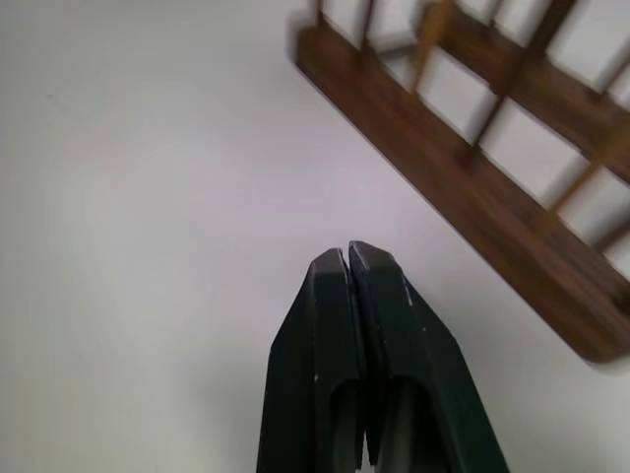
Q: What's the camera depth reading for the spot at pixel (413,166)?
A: 171 millimeters, roughly.
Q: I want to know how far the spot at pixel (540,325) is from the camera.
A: The spot at pixel (540,325) sits about 141 millimeters away.
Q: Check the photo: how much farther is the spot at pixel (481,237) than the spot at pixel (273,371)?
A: Just about 92 millimeters.
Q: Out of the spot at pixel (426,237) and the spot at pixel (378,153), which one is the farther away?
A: The spot at pixel (378,153) is deeper.
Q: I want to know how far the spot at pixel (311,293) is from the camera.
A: The spot at pixel (311,293) sits about 75 millimeters away.
